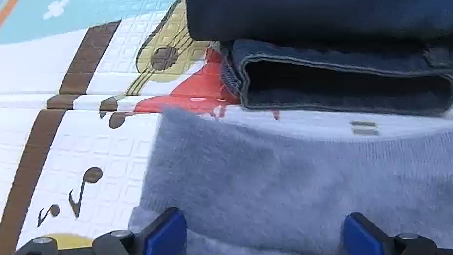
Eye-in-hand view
Query: If the photo were mistakenly rotated 180 degrees and then flipped left-to-right, which side of centre would the dark blue garment located at [406, 76] be on, right or left?
Result: right
Query: After spinning the image half a turn, is the dark blue garment located at [406, 76] on the left-hand side?
Result: yes
